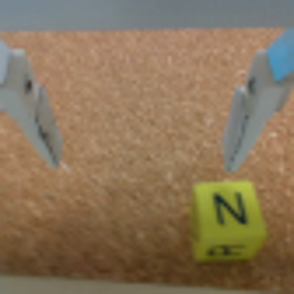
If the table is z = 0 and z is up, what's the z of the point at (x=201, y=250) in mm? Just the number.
17
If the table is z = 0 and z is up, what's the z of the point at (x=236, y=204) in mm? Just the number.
34
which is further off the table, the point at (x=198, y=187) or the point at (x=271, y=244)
point at (x=198, y=187)
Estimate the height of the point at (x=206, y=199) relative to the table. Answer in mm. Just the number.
34
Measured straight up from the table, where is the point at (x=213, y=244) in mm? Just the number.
26
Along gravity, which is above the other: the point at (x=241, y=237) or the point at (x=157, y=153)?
point at (x=241, y=237)
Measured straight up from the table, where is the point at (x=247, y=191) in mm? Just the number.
35
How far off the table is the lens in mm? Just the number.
217
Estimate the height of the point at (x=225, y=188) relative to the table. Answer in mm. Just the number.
34
